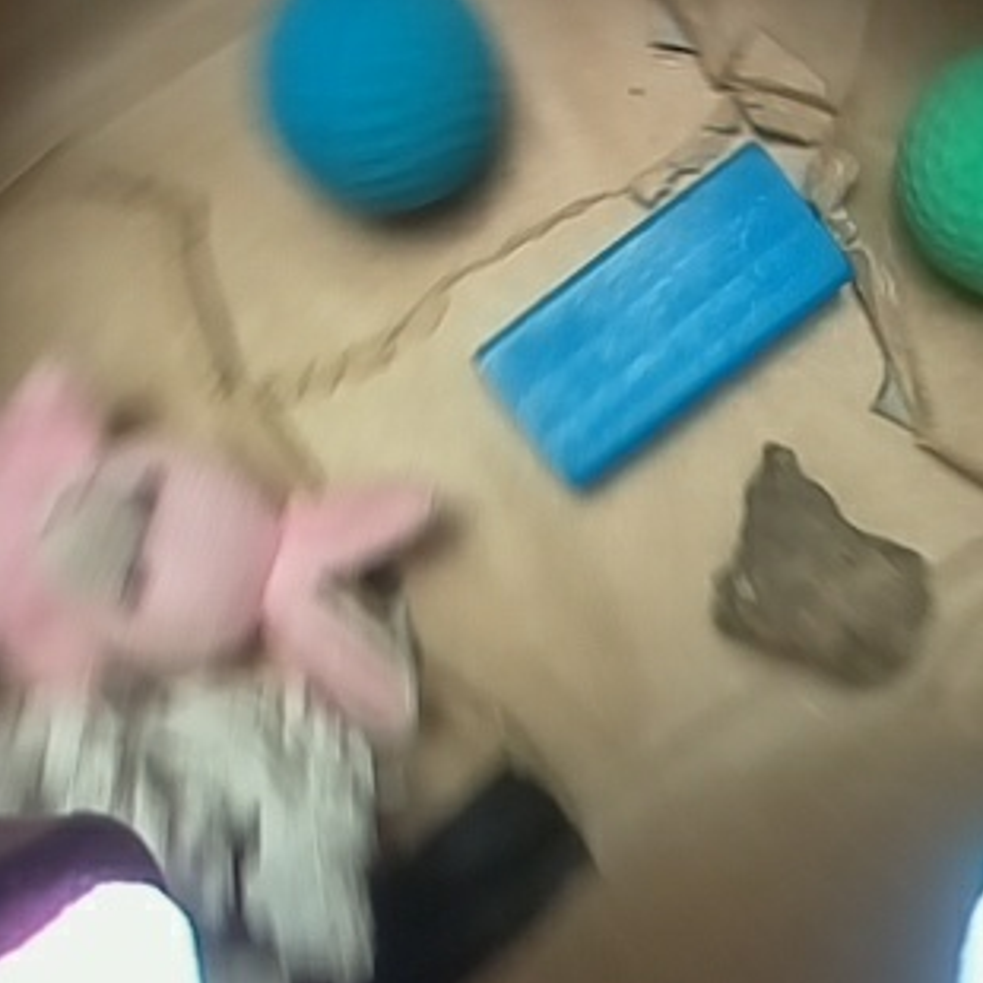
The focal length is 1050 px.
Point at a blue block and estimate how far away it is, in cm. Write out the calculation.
Location: (607, 363)
Opposite edges: (524, 427), (807, 207)
Span in pixels = sqrt((807 - 524)**2 + (427 - 207)**2) = 358 px
Actual span ~ 6.2 cm
Distance from the camera = focal length * actual span / span in pixels = 1050 * 6.2 / 358 = 18.2 cm
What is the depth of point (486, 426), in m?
0.19
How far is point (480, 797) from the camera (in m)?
0.19
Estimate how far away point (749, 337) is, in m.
0.18
